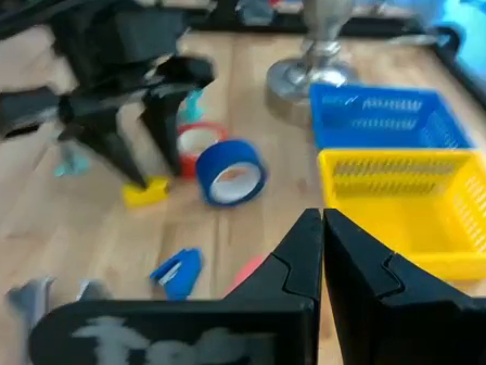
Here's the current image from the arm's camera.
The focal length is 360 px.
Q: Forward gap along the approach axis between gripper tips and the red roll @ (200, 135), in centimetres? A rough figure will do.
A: 26 cm
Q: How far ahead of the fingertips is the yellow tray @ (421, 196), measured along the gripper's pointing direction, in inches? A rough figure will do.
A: 9 in
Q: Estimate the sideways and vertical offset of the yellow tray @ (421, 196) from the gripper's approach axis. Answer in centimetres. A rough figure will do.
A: right: 12 cm and down: 9 cm
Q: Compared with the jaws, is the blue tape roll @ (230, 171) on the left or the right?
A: left
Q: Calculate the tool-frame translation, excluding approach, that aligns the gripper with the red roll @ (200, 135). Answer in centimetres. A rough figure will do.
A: left: 11 cm and down: 4 cm
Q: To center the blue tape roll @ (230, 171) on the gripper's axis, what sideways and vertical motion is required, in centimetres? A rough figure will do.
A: left: 7 cm and down: 6 cm
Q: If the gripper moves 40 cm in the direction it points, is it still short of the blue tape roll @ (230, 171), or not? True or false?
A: false
